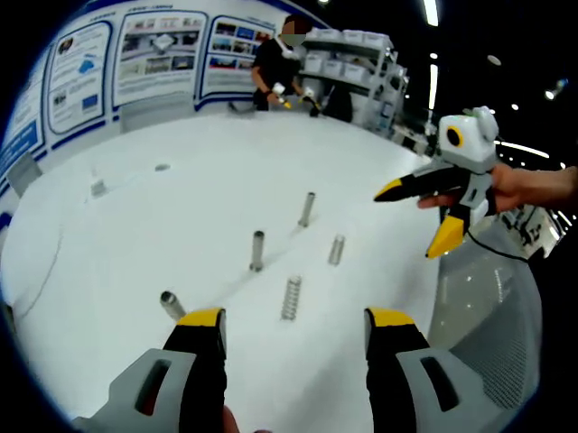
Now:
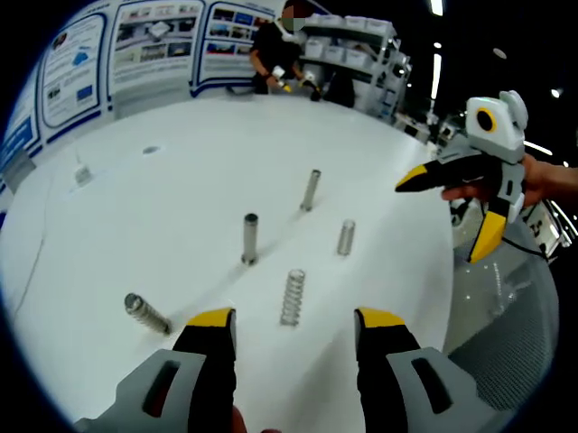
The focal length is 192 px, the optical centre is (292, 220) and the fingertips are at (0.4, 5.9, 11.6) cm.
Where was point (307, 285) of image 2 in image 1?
[304, 288]
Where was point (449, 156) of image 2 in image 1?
[423, 170]
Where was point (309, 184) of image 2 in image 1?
[305, 205]
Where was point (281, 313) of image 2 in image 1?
[282, 311]
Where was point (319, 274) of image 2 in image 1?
[314, 279]
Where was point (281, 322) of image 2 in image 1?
[282, 319]
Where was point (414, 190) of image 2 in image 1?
[390, 200]
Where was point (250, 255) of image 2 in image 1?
[257, 264]
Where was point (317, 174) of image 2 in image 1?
[312, 196]
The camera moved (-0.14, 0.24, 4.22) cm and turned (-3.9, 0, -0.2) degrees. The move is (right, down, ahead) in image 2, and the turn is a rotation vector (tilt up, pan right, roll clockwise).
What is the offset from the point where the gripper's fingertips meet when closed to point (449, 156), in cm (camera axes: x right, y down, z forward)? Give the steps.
In image 1: (423, 170)
Lens distortion: too large to triangulate
Estimated depth ≈ 16.6 cm
Right of the camera ≈ 19.2 cm
Down from the camera ≈ -7.9 cm
From the fingertips = (right, down, depth) − fingertips = (19.2, -7.9, 16.6) − (0.4, 5.9, 11.6) = (18.8, -13.8, 5.0) cm
Between the fingers? no
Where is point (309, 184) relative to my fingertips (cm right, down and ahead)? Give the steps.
In image 1: (305, 205)
Lens distortion: small
Corrected for the turn = (305, 205) rotated by (3.9, 0, 0.2) degrees = (305, 192)
Shift in y = 192 − 184 = 8 px, too small to triangulate
Estimated depth ≈ 23.4 cm
Right of the camera = (x − centre x) × depth ÷ focal length = (309 − 292) × 23.4 ÷ 192 = 2.1 cm
Down from the camera = (y − centre y) × depth ÷ focal length = (184 − 220) × 23.4 ÷ 192 = -4.4 cm
From the fingertips = (right, down, depth) − fingertips = (2.1, -4.4, 23.4) − (0.4, 5.9, 11.6) = (1.7, -10.3, 11.8) cm
Between the fingers? no
